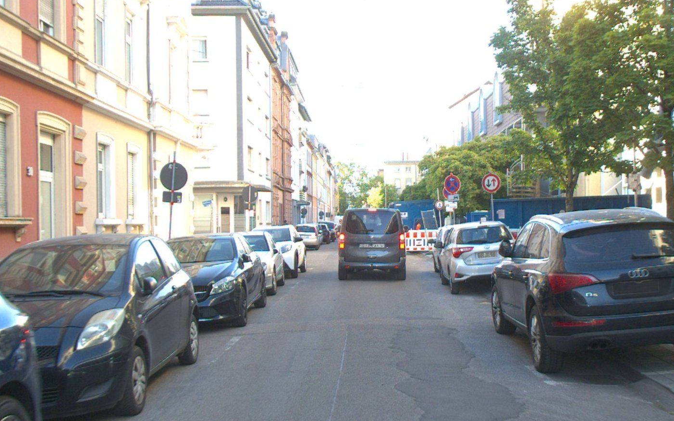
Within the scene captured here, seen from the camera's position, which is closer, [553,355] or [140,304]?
[140,304]

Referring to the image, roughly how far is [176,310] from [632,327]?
457 cm

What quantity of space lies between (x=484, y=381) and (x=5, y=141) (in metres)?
10.7

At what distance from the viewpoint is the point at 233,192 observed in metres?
43.9

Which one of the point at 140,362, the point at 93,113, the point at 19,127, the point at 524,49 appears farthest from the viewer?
the point at 524,49

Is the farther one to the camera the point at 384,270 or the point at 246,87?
the point at 246,87

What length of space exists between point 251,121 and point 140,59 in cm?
2372

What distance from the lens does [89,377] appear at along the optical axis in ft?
20.1

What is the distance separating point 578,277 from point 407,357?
2.34m

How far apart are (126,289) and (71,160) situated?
11.1m

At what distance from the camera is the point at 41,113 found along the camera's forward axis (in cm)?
1576

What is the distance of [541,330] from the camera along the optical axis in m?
8.35

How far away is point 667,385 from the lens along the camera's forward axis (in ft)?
23.5

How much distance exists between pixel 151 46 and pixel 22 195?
10033 mm

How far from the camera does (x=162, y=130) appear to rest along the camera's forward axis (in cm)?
2363

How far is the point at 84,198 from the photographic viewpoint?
1812 cm

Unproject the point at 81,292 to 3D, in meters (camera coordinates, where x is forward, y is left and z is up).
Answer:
(7.04, 2.26, -0.70)

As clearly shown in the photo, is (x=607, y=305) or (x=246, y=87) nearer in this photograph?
(x=607, y=305)

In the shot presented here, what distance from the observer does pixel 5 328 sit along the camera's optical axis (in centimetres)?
424

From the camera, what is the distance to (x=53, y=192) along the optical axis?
17023mm

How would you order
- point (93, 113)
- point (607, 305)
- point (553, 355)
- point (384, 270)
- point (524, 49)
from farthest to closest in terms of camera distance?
point (524, 49)
point (384, 270)
point (93, 113)
point (553, 355)
point (607, 305)

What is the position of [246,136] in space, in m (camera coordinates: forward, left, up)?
(43.74, 5.05, 3.97)

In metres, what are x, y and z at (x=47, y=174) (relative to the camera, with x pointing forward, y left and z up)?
(16.67, 6.05, 0.71)
